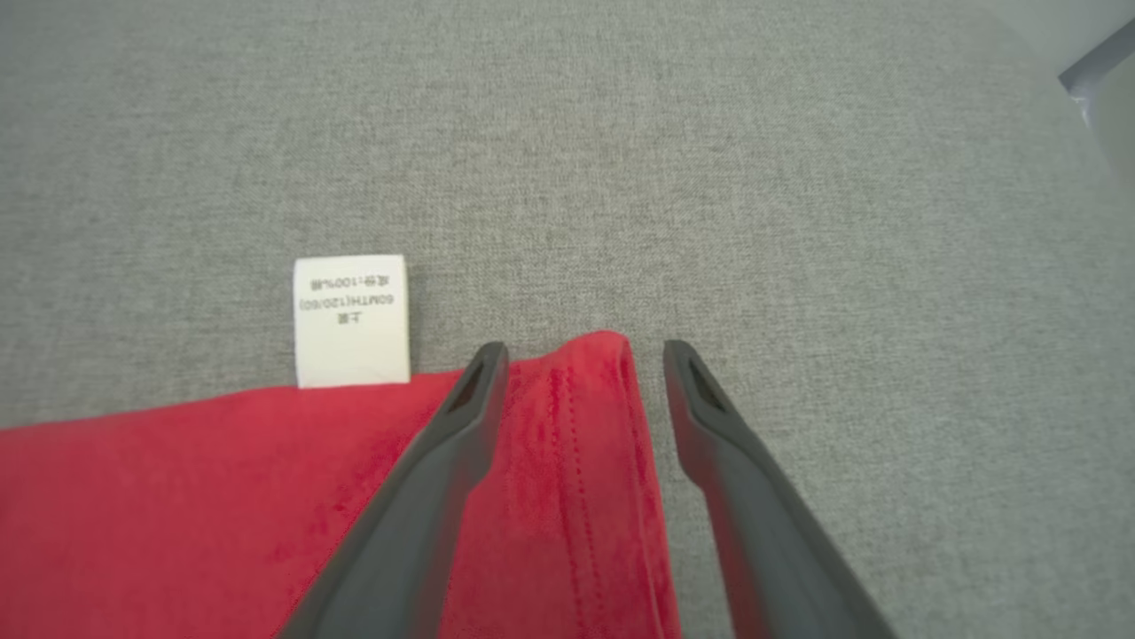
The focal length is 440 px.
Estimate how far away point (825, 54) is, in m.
0.172
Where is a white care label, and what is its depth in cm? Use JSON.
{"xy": [352, 307], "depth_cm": 10.8}
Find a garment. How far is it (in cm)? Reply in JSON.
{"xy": [179, 507], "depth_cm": 9.9}
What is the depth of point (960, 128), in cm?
16.7
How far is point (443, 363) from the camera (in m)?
0.116
